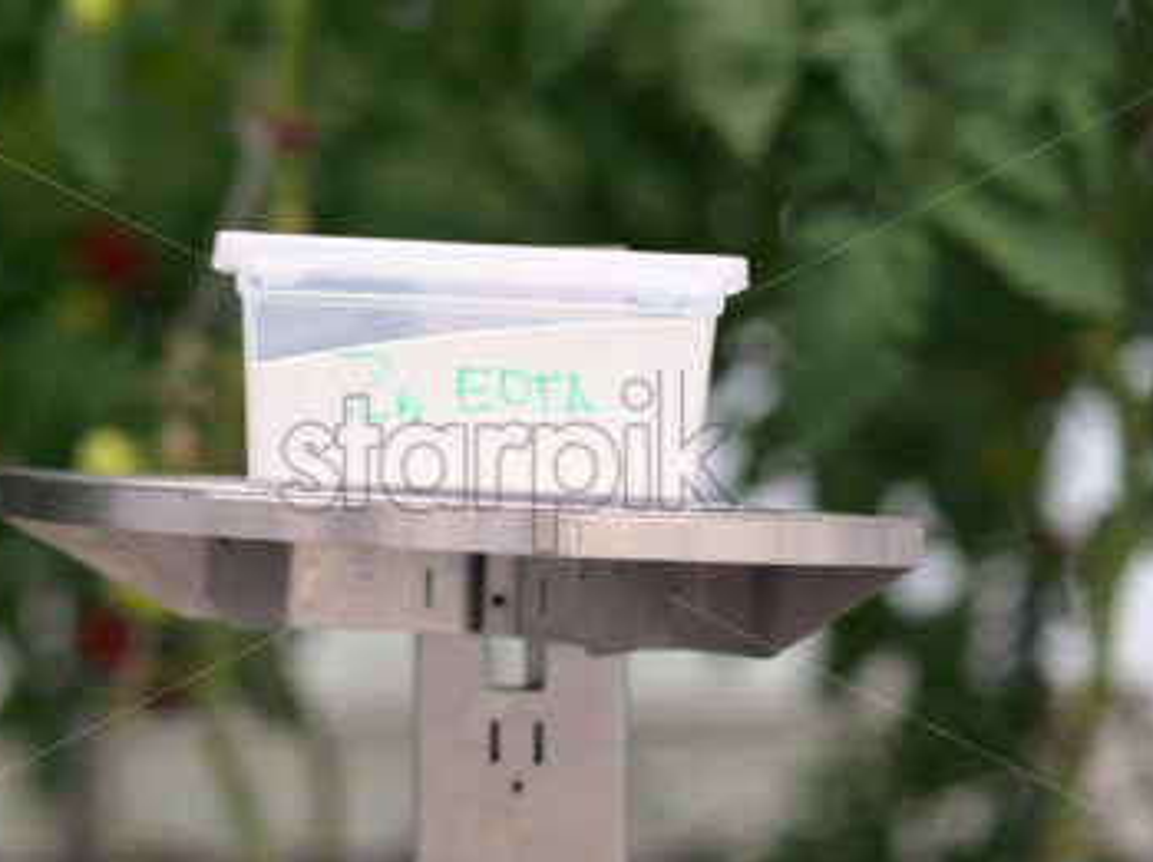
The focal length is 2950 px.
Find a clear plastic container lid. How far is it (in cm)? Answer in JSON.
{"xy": [480, 272], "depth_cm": 97.8}
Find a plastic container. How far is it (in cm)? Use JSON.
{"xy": [474, 364], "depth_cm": 97.9}
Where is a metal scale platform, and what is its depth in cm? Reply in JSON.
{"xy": [467, 592], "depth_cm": 104.1}
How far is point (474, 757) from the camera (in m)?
1.07
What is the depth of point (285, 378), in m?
0.99
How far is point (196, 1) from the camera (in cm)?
147.8
